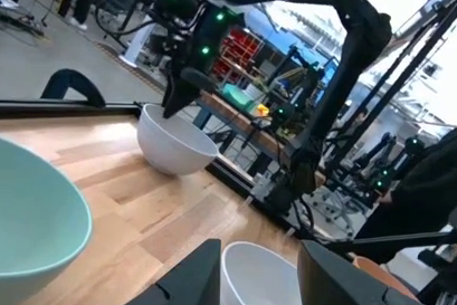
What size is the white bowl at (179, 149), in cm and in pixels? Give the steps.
Actual size: about 12.7 cm
Edges: (138, 127), (207, 164)
Size in the image = sqrt((207 - 138)^2 + (164 - 127)^2) = 78 px
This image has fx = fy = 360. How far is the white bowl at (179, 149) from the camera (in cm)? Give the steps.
Distance from the camera = focal length * actual size / size in the image = 360 * 12.7 / 78 = 58.6 cm
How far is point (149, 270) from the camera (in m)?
0.38
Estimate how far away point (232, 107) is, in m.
1.90
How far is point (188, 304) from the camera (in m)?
0.07
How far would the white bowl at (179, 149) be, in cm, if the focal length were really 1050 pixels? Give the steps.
Distance from the camera = focal length * actual size / size in the image = 1050 * 12.7 / 78 = 171.0 cm
